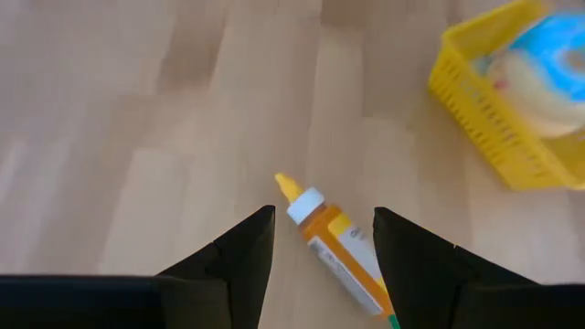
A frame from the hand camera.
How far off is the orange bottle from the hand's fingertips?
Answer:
Roughly 9.5 centimeters.
